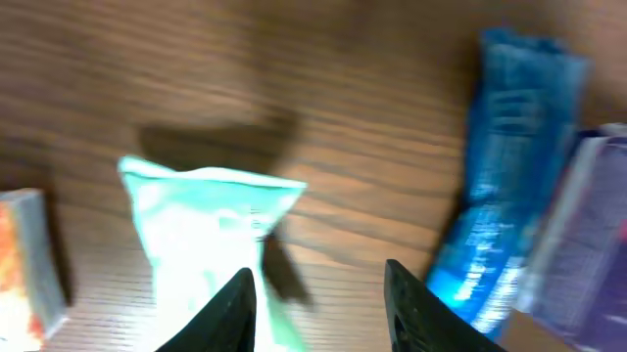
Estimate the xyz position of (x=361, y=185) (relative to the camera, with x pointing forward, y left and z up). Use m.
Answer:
(0.193, -0.030, -0.006)

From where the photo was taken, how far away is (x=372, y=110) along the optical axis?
0.608 ft

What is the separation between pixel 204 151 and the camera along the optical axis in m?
0.174

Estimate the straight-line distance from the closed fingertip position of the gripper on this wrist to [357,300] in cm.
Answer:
12.5

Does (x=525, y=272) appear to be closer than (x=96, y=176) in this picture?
No

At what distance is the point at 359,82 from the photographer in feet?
0.594

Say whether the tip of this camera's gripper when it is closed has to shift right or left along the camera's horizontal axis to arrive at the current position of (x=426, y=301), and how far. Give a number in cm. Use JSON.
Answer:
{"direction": "right", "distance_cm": 2.5}

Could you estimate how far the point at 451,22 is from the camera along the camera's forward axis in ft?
0.603

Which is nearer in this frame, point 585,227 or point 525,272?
point 585,227

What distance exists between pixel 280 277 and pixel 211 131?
96 mm

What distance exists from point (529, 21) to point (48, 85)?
0.887ft

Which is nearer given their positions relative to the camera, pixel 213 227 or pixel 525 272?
pixel 213 227

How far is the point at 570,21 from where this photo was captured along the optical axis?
196 mm

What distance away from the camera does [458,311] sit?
187mm

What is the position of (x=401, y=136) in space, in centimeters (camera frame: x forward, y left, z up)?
(19.1, -5.4, 2.3)

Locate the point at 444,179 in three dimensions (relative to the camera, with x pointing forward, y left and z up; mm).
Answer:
(201, -85, -3)

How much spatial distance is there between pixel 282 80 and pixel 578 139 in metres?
0.185

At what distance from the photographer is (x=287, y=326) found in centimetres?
20.0

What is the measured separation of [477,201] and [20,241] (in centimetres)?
22.9

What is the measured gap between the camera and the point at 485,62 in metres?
0.179

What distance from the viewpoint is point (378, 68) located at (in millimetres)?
182

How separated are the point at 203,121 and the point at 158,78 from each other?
0.031 meters

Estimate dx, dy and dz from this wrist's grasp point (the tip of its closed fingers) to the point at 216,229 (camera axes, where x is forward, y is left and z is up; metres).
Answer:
(0.071, 0.049, 0.006)

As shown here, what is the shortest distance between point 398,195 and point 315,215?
0.053 meters

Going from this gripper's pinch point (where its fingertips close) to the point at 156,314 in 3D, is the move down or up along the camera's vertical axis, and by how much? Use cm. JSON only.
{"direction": "down", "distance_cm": 4.8}
